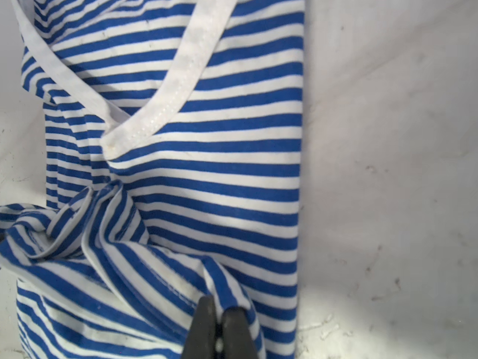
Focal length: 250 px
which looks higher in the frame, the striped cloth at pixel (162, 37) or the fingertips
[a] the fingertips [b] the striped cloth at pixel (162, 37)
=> [b]
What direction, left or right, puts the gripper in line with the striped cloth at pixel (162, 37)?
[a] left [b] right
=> [a]
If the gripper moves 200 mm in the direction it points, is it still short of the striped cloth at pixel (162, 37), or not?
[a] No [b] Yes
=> [a]
